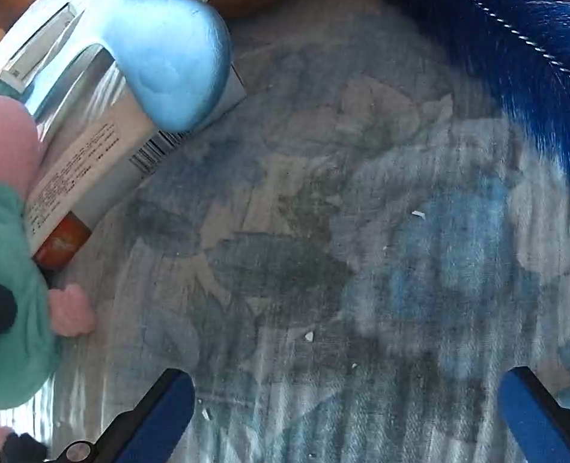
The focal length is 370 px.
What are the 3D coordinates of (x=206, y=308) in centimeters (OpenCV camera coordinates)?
(-3.0, 2.8, 13.4)

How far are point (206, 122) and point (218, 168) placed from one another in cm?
2.8

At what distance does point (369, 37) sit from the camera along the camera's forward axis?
16.1 cm

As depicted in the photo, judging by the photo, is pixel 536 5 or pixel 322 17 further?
pixel 322 17

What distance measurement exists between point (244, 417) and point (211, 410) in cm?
1.3

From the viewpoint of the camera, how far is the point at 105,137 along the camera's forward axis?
6.31 inches

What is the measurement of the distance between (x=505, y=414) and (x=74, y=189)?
0.195 metres

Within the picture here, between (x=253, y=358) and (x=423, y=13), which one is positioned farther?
(x=423, y=13)

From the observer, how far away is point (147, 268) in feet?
0.490

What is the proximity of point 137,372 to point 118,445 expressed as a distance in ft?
0.227

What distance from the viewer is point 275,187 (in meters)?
0.143

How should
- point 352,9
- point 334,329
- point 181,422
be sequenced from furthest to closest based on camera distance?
1. point 352,9
2. point 334,329
3. point 181,422

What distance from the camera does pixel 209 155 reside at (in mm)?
160

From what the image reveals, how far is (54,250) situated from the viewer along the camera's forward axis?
162 millimetres

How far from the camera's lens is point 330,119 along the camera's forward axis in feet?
0.485

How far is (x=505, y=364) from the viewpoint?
0.313ft

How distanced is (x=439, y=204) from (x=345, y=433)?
84mm

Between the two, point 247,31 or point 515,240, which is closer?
point 515,240

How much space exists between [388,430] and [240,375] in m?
0.054

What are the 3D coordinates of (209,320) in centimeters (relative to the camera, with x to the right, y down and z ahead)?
(-2.8, 3.2, 13.2)

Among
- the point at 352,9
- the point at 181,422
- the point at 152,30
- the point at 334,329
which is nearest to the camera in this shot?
the point at 181,422

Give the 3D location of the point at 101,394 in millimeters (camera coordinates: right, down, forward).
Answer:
(-83, 68, 137)

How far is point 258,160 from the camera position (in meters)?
0.151
